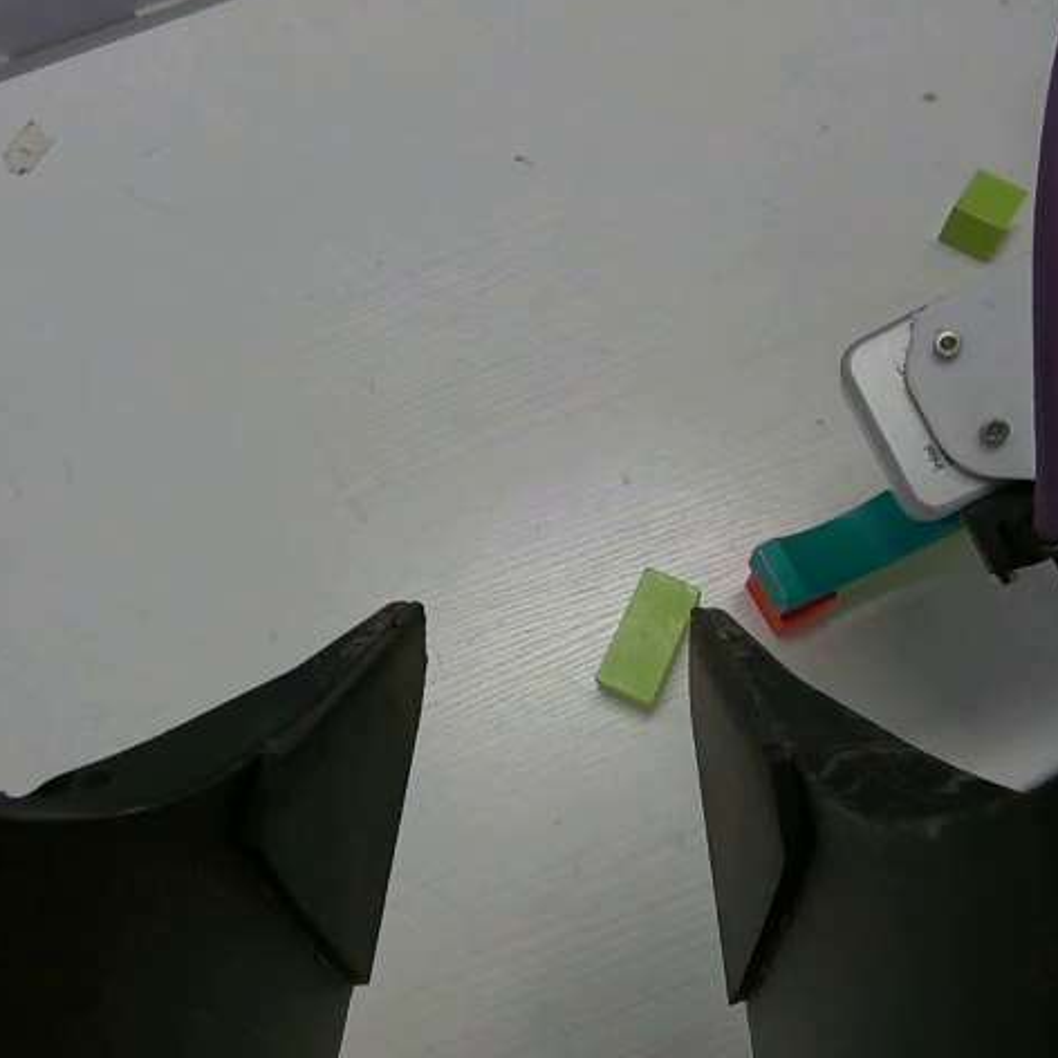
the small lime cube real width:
2.5 centimeters
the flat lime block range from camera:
34.8 centimeters
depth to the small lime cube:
38.9 centimeters
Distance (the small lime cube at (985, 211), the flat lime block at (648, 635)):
24.2 centimeters
